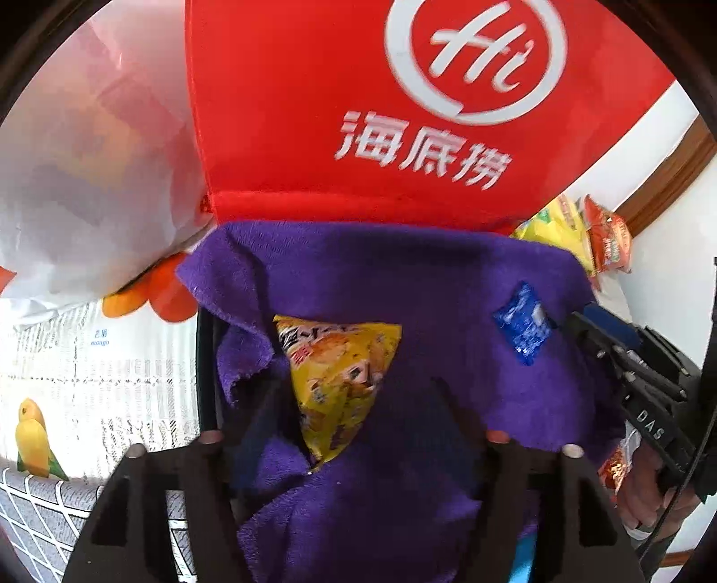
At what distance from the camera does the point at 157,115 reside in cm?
9.3

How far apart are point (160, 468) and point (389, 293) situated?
0.15 metres

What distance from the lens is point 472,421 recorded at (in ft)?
0.27

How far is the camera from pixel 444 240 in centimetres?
17.2

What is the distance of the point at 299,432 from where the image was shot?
122 millimetres

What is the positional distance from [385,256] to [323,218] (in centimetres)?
4.6

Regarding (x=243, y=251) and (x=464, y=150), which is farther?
(x=243, y=251)

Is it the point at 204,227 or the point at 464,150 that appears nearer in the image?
the point at 464,150

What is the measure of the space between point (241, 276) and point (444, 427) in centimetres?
11.8

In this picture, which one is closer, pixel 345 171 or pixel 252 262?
pixel 345 171

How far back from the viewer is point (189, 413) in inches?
4.93

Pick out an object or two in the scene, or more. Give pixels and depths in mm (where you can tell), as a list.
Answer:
- purple towel (403,278): 181 mm
- blue packet (524,327): 182 mm
- yellow snack packet (336,381): 98 mm
- white plastic bag (90,157)

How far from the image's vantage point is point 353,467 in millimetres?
130

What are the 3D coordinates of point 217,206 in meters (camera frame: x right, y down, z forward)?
(-0.076, -0.058, 0.132)

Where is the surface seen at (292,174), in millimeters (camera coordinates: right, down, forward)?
(-30, -69, 124)

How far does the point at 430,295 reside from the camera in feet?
0.60

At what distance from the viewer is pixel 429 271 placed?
0.613 feet

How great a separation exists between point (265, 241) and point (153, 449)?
0.447 feet
